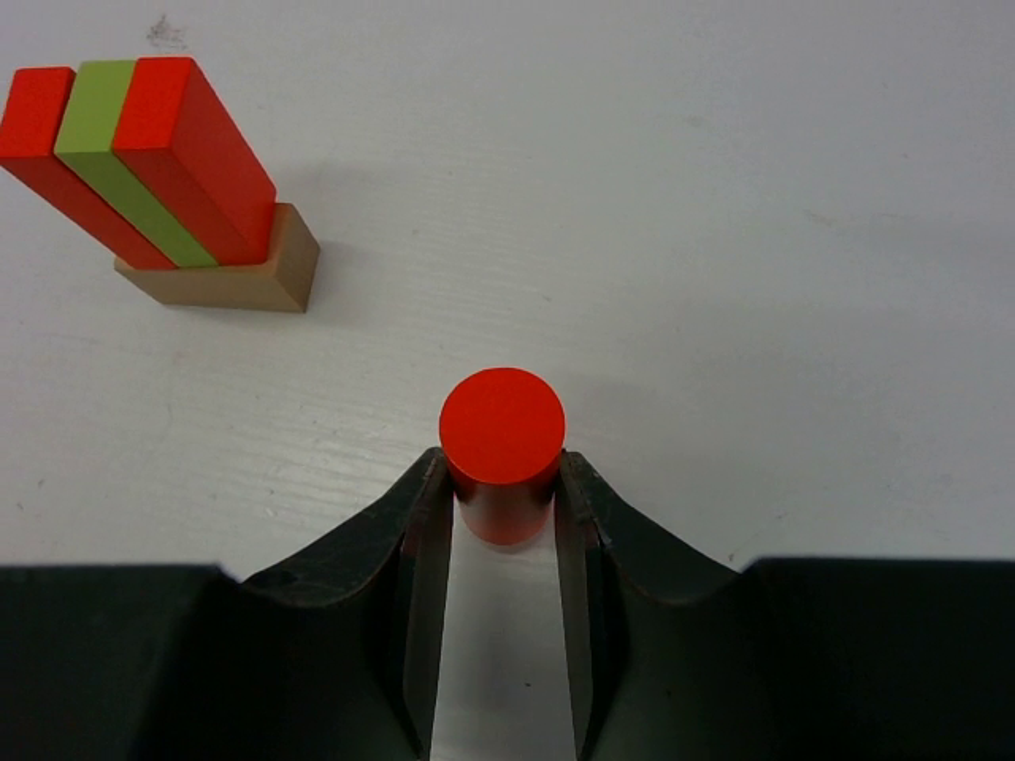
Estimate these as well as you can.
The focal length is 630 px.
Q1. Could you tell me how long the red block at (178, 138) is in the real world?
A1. 5.2 centimetres.

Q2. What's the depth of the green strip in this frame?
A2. 13.1 centimetres.

